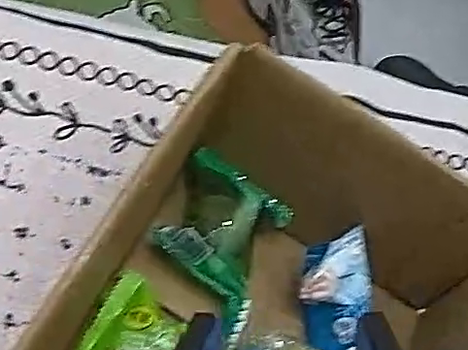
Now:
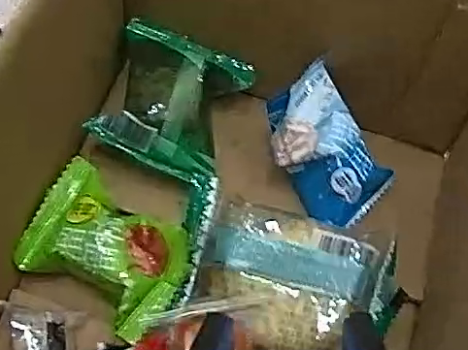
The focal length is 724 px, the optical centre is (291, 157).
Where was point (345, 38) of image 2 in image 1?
[376, 210]
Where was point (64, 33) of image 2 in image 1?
[169, 164]
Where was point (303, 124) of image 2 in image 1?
[330, 272]
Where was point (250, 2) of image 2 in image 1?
[308, 164]
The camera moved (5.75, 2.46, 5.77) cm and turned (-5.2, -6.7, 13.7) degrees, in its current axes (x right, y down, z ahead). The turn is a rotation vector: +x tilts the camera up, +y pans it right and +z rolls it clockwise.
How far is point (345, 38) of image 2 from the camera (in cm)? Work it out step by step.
Match in image 1: (376, 210)
Lens distortion: small
With the camera's turn undone = (376, 210) rotated by (5.2, 6.7, -13.7) degrees = (465, 113)
Parallax in x = 465 − 345 = 120 px
Pixels from centre = 465 − 291 = 174 px
Depth = (focal length × move right − pixels from centre × move ahead) ÷ parallax = (724 × 5.75 − 174 × 5.77) ÷ 120 = (4163 − 1003.98) ÷ 120 = 3159.02 ÷ 120 = 26.3 cm
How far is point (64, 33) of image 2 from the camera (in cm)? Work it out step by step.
Match in image 1: (169, 164)
Lens distortion: too large to triangulate
Depth by eye ≈ 22.3 cm
